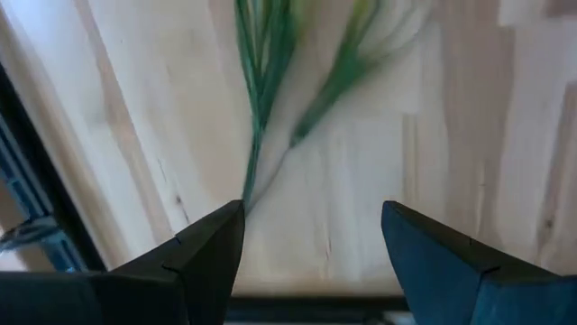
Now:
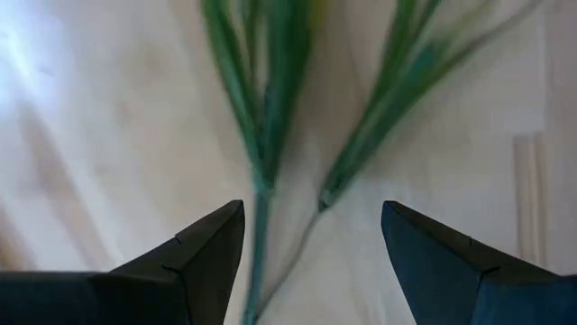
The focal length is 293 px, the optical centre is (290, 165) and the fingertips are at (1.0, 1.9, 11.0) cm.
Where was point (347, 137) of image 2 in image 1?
[310, 102]
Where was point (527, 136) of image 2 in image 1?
[410, 115]
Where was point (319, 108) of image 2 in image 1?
[296, 82]
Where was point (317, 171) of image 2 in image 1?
[291, 119]
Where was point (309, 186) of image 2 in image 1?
[285, 129]
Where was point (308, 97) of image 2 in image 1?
[290, 75]
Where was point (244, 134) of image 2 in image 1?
[250, 95]
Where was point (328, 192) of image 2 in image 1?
[297, 135]
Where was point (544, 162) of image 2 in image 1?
[418, 131]
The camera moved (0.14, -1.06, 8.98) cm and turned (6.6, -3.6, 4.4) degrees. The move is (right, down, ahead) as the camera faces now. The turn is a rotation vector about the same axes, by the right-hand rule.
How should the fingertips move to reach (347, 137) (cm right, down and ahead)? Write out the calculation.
Match in image 1: (310, 102)
Lens distortion: small
With the camera's turn undone = (310, 102) rotated by (-6.6, 3.6, -4.4) degrees = (325, 134)
Parallax in x = 325 - 347 = -22 px
Pixels from centre = 325 - 290 = 35 px
Depth = (focal length * move right - pixels from centre * move ahead) / parallax = (293 * 0.14 - 35 * 8.98) / (-22) = (41.02 - 314.3) / (-22) = -273.28 / (-22) = 12.4 cm
Right of the camera = (x - centre x) * depth / focal length = (347 - 290) * 12.4 / 293 = 2.4 cm
Down from the camera = (y - centre y) * depth / focal length = (137 - 165) * 12.4 / 293 = -1.2 cm
Offset = (right, down, depth) - fingertips = (2.4, -1.2, 12.4) - (1.0, 1.9, 11.0) = (1.4, -3.1, 1.4) cm
If I closed now, would that point be between the fingertips? no
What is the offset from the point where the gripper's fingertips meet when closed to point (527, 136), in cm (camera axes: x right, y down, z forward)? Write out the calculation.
Match in image 1: (410, 115)
Lens distortion: small
With the camera's turn undone = (410, 115) rotated by (-6.6, 3.6, -4.4) degrees = (427, 138)
Parallax in x = 427 - 527 = -100 px
Pixels from centre = 427 - 290 = 137 px
Depth = (focal length * move right - pixels from centre * move ahead) / parallax = (293 * 0.14 - 137 * 8.98) / (-100) = (41.02 - 1230.26) / (-100) = -1189.24 / (-100) = 11.9 cm
Right of the camera ≈ 9.8 cm
Down from the camera ≈ -1.2 cm
Offset = (right, down, depth) - fingertips = (9.8, -1.2, 11.9) - (1.0, 1.9, 11.0) = (8.8, -3.1, 0.9) cm
If I closed now, would that point be between the fingertips? no
